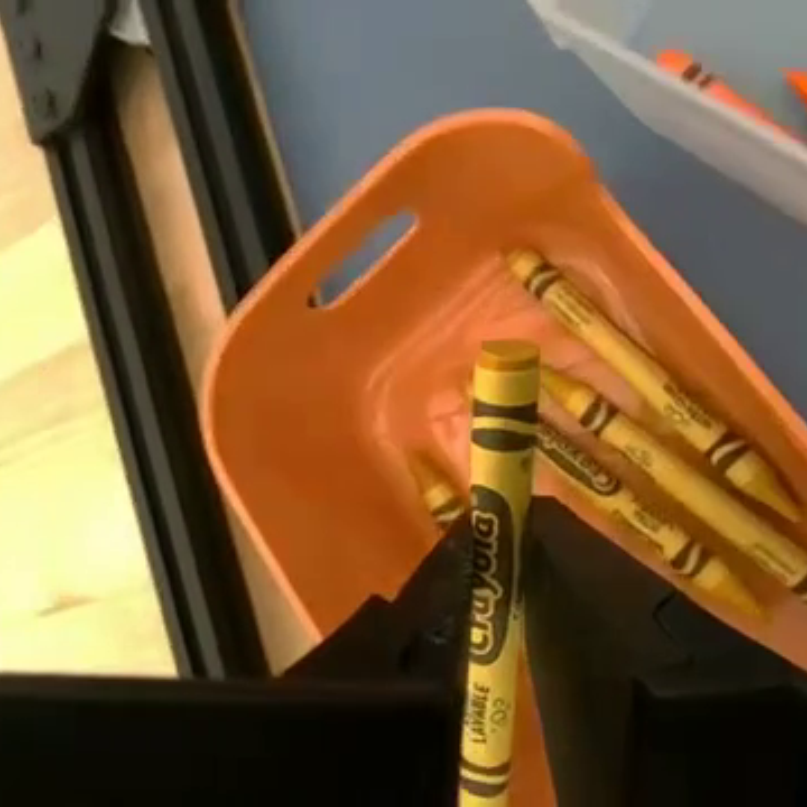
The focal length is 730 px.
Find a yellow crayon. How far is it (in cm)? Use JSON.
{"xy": [722, 447], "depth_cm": 16.8}
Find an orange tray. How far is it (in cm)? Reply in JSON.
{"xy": [339, 373], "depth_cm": 19.7}
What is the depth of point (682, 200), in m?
0.18
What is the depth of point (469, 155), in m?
0.15
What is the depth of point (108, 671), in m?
0.27
